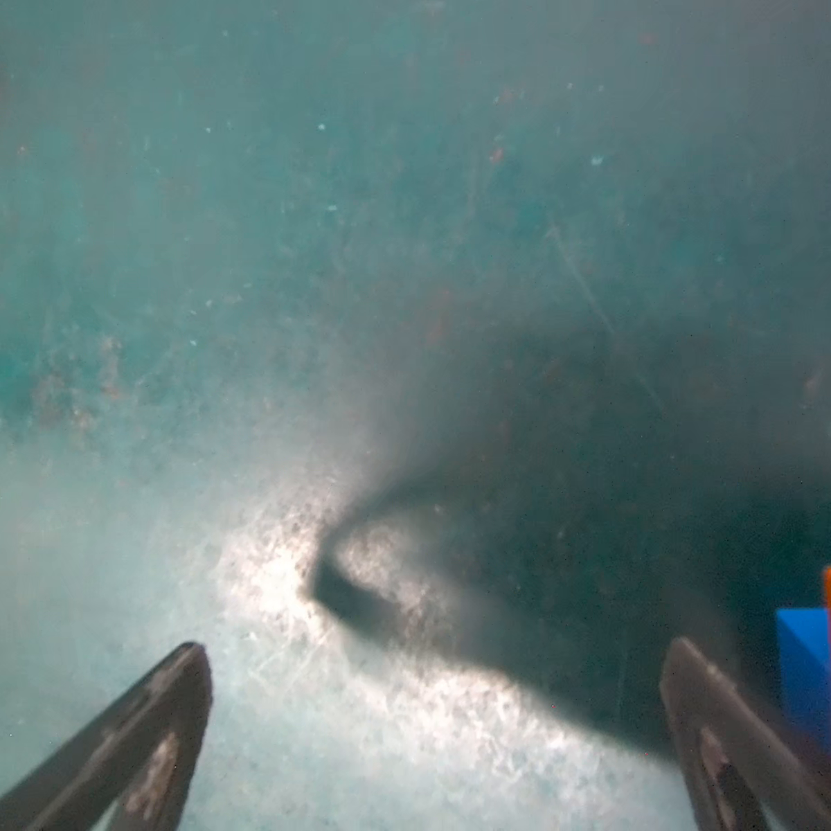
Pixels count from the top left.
Ignoring the half of the frame that the blue brick at pixel (805, 669) is missing from, which half remains to look at, right or left?
right
A puck slides from the blue brick at pixel (805, 669) horizontally toward the left border of the image. Will it go over the image's central vertical line?
yes
